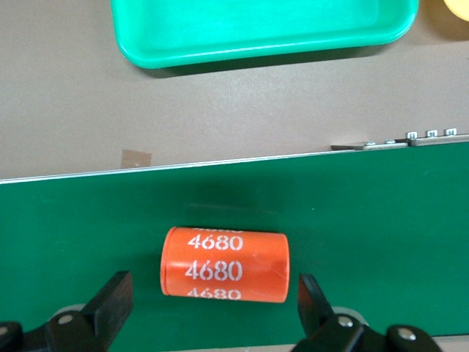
Does the orange can near (207, 263) have a width larger than 0.8 inches? Answer yes or no. Yes.
hey which is further back, the green tray near (160, 33) or the orange can near (207, 263) The green tray.
Looking at this picture, how long is the orange can near (207, 263)? 3 inches.
